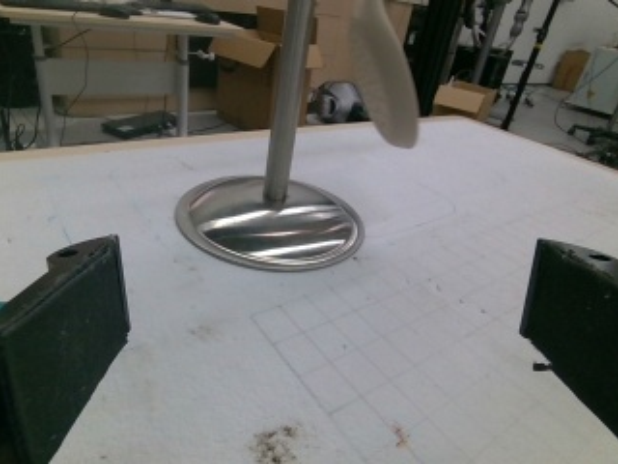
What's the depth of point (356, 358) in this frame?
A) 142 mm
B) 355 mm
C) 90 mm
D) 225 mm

D

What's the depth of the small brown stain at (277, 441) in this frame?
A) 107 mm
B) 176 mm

B

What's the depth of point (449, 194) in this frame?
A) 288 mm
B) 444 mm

B

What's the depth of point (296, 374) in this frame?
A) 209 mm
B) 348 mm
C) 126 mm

A

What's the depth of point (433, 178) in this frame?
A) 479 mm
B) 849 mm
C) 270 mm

A

